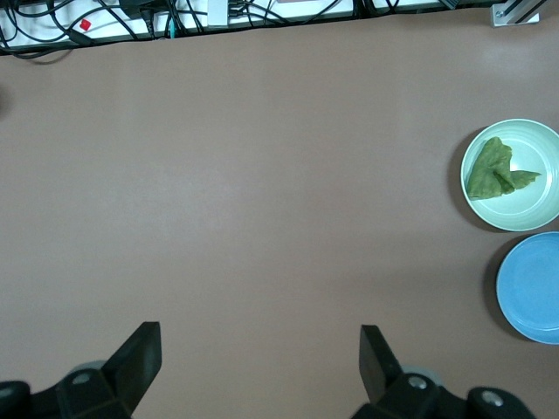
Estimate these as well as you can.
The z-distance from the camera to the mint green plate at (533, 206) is 61.1 cm.
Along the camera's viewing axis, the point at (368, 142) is 62.7 cm out.
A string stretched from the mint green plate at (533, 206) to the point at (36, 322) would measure 95.5 cm.
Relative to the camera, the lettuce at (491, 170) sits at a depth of 60.0 cm.
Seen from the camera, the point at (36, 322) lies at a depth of 64.2 cm.
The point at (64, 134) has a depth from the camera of 64.4 cm.
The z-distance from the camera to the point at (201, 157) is 63.6 cm.
